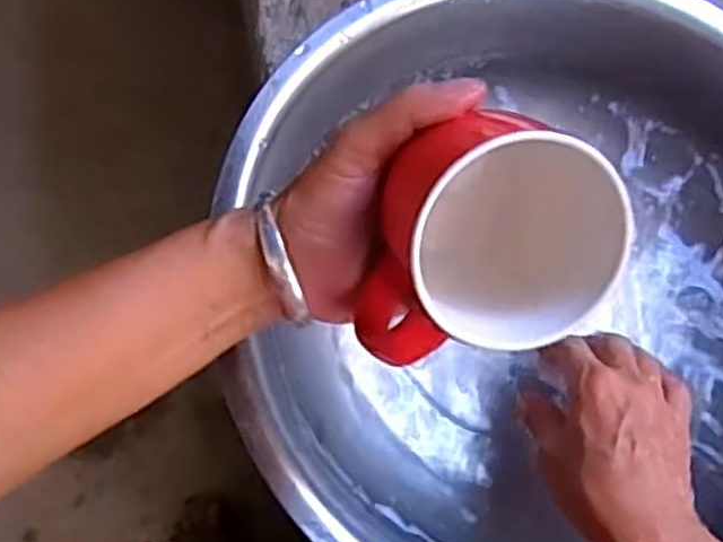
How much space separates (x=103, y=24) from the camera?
179.3 cm

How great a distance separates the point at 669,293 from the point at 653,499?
0.473ft

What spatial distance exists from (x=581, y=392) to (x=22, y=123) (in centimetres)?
151.0

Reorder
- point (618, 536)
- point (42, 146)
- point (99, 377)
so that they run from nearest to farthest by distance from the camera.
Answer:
point (99, 377) → point (618, 536) → point (42, 146)

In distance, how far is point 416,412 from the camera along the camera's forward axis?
51.1 centimetres

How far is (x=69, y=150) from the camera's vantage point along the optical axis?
171.4 centimetres

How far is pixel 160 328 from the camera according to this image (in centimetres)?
33.6

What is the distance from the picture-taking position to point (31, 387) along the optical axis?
31.0 cm

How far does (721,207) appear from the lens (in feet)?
1.71

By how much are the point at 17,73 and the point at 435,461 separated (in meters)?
1.48

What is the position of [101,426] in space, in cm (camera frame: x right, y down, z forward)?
(-10.2, 6.0, 33.2)

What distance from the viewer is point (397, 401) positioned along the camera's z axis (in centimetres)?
51.2

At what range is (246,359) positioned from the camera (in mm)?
419

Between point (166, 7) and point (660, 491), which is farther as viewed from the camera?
point (166, 7)

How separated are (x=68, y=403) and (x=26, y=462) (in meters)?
0.03

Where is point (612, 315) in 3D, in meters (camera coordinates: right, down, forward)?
(0.145, 0.025, 0.504)

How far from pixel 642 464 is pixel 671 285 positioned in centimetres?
13.1

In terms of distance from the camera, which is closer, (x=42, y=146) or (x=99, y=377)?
(x=99, y=377)

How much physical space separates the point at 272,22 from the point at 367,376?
0.866 ft

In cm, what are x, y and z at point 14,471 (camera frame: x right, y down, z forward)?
(-12.8, 7.3, 31.4)

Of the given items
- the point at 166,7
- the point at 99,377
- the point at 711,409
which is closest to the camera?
the point at 99,377

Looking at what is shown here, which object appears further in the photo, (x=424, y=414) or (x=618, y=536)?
(x=424, y=414)

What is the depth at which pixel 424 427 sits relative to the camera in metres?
0.51
